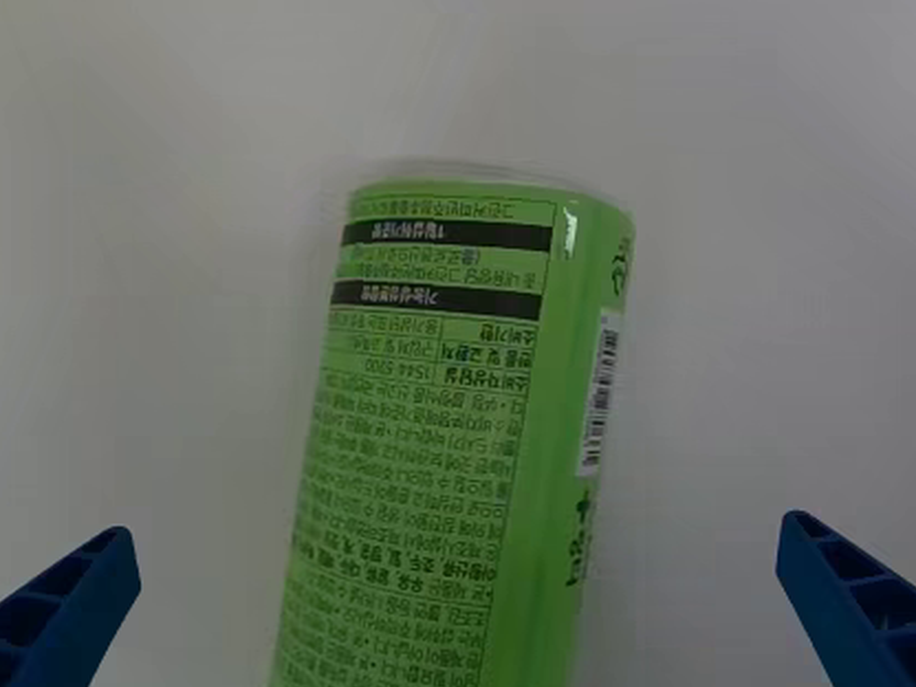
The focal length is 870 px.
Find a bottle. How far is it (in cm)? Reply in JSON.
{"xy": [461, 604], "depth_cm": 15.8}
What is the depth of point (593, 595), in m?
0.210
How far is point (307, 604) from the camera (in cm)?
16.9
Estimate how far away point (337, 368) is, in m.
0.173
